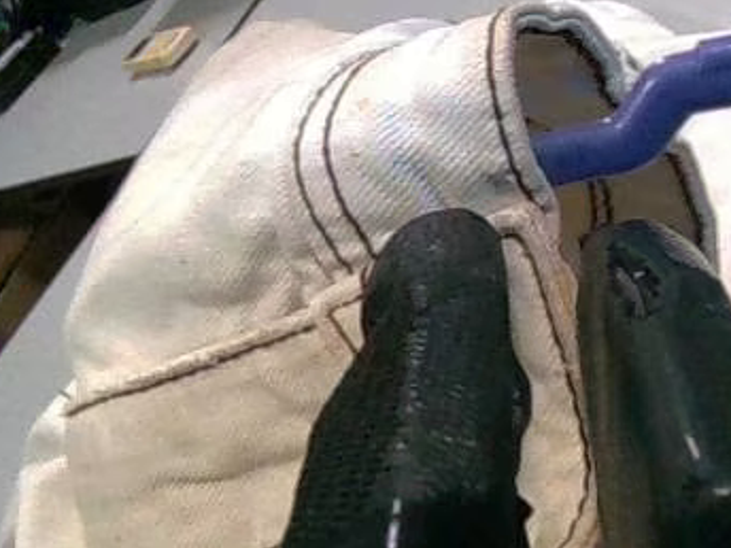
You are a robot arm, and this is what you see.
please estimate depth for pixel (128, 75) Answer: Around 98.6 cm.
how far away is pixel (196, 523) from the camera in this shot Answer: It's about 13.4 cm away.
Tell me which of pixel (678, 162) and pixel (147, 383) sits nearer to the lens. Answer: That's pixel (678, 162).
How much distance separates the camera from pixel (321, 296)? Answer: Depth: 11.8 cm.
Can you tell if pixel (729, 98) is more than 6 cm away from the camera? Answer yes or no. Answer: Yes
